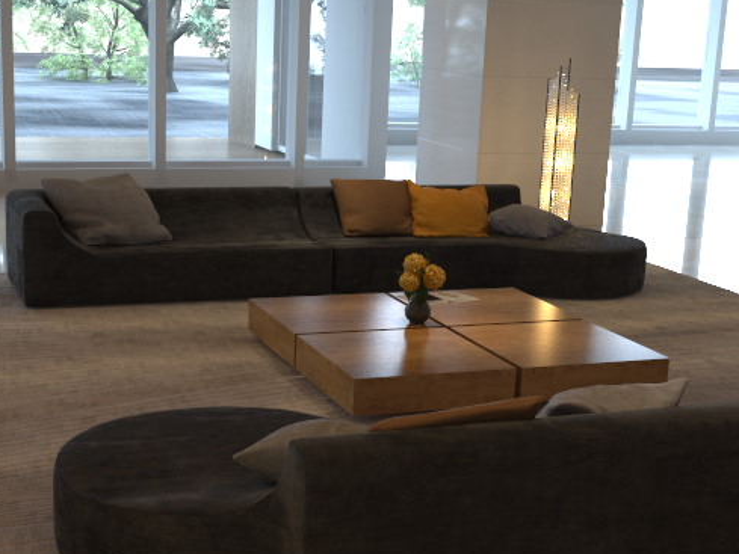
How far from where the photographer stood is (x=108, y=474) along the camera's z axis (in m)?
4.23

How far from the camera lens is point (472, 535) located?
395 centimetres

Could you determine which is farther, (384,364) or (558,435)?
(384,364)

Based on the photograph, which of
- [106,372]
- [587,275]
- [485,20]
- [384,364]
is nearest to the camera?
[384,364]

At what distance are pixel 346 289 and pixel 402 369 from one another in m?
2.47

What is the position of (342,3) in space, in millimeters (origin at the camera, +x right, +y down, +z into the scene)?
(-267, -2657, 13217)

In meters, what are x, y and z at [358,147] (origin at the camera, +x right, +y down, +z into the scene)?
(-0.11, -1.30, 13.59)

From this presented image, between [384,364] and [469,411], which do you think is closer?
[469,411]

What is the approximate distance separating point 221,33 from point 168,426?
28.4 feet

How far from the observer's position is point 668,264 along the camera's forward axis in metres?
10.00

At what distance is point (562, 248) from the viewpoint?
8582 mm

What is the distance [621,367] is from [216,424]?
231 centimetres

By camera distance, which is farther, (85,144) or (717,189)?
(717,189)

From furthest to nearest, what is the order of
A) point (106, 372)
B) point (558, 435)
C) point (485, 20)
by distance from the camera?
point (485, 20) → point (106, 372) → point (558, 435)

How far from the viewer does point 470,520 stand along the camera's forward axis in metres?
3.94

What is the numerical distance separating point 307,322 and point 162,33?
20.9 feet

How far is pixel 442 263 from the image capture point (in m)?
8.60

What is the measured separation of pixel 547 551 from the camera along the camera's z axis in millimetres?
4069

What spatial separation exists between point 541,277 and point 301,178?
507 centimetres

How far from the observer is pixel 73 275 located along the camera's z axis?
7.71 metres

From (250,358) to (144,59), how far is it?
6.45 m

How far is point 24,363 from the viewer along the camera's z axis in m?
6.58

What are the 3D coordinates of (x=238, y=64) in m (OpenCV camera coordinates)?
(-1.26, -2.03, 12.95)
